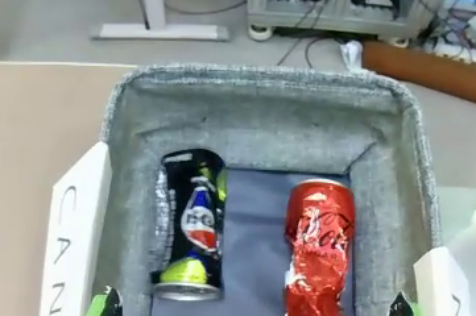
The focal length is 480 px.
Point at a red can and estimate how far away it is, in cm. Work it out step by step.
Pixel: (314, 271)
Endpoints: (288, 271), (347, 271)
Apparent size = 347 - 288 = 59 px
Real size: about 4.4 cm
Distance from the camera = focal length * real size / apparent size = 480 * 4.4 / 59 = 35.8 cm
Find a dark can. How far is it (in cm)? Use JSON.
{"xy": [194, 225], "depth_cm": 34.9}
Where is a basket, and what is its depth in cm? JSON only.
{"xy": [259, 90], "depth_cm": 35.6}
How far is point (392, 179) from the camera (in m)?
0.368
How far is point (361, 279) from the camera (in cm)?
36.1
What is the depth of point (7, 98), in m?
0.461
